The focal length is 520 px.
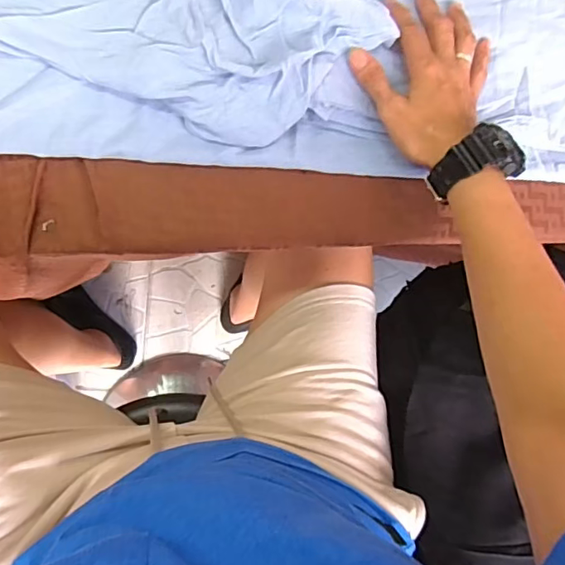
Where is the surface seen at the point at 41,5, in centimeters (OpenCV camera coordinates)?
(-20.2, -22.9, 41.7)

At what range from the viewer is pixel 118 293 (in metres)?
1.04

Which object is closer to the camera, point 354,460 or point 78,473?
point 78,473

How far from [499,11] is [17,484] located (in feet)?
2.06

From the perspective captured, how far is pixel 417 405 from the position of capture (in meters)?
0.56

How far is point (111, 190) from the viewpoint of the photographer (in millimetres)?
434

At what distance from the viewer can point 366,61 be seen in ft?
1.51

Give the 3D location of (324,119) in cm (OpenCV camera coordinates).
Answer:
(3.3, -14.3, 46.7)

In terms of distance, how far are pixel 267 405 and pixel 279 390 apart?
2.0cm

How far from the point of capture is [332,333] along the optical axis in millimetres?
557

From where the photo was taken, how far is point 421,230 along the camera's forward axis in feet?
1.63

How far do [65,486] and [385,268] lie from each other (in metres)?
0.87

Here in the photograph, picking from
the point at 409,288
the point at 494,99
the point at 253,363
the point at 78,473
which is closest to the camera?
the point at 78,473

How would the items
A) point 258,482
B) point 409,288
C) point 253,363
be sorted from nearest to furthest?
point 258,482
point 253,363
point 409,288

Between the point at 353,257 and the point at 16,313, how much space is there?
0.46 m

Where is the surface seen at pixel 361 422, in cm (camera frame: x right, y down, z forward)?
(7.9, 14.9, 54.8)

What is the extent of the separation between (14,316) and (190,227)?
372 millimetres

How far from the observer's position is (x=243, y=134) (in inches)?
17.46

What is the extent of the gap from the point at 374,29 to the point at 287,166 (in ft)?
0.44

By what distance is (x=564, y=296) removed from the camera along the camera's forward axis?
389 millimetres

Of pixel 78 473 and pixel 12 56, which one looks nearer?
pixel 12 56

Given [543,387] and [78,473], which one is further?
[78,473]

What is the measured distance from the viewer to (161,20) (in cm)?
42.6
